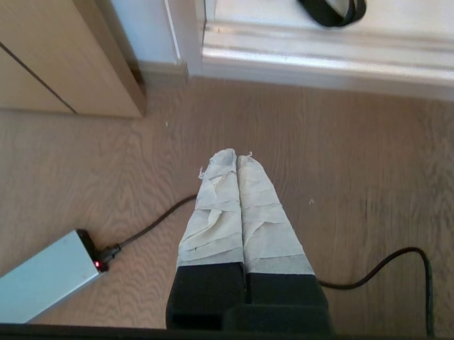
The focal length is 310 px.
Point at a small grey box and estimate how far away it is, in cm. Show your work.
Position in the image: (59, 270)
Endpoints: (26, 261), (53, 304)
Size in the image = √((53 - 26)² + (304 - 261)²) = 51 px
True size ≈ 10.5 cm
Distance from the camera = focal length × true size / size in the image = 310 × 10.5 / 51 = 63.8 cm
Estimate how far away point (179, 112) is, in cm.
73.1
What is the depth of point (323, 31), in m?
0.675
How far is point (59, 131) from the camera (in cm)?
73.5
